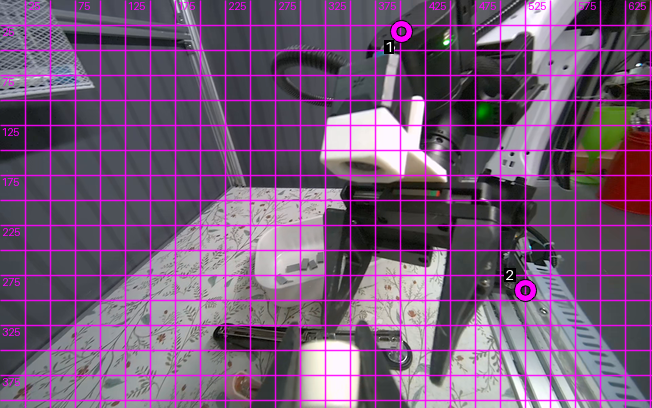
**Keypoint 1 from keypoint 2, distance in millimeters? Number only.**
417

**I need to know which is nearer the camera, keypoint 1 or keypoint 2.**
keypoint 1

